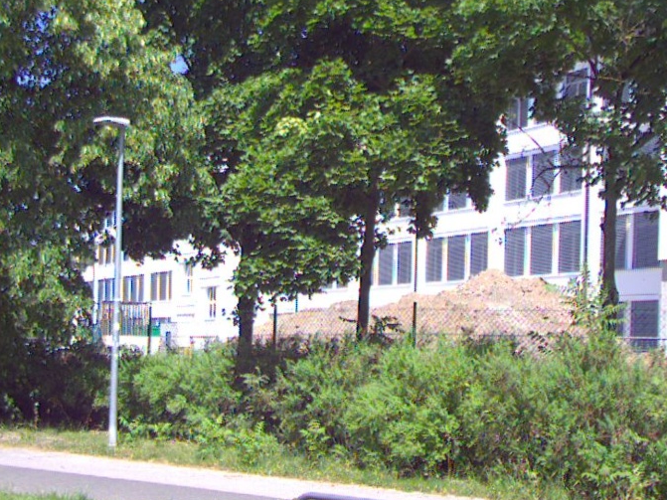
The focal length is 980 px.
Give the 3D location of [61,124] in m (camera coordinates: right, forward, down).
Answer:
(-4.17, 14.77, -1.84)

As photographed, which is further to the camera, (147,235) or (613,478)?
(147,235)

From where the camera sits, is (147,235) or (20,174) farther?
(147,235)

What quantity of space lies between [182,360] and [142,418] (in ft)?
4.28

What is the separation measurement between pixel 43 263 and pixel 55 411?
2.58 metres

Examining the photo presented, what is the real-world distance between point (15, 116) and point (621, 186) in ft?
30.8

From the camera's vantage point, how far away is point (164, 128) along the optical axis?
49.9ft

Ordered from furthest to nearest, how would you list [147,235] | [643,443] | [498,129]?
[147,235], [498,129], [643,443]

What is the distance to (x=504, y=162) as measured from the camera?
5943 centimetres

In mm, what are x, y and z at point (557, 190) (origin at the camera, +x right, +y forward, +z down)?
(11839, 55139, -2934)

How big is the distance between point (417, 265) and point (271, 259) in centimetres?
5053

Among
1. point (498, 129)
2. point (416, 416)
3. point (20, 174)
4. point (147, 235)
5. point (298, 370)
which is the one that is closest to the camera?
point (416, 416)

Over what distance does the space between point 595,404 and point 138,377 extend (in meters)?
7.23

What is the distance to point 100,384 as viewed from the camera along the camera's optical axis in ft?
52.2

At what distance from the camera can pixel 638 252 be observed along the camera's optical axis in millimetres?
50942

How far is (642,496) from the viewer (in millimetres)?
10076

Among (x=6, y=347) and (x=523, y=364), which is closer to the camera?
(x=523, y=364)

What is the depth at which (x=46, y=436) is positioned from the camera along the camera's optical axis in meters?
12.8

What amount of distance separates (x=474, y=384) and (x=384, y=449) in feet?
4.36

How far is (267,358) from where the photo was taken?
1406 centimetres

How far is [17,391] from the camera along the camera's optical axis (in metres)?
18.0

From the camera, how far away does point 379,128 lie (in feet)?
44.5

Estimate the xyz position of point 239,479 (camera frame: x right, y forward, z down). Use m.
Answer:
(-0.95, 9.67, 2.22)
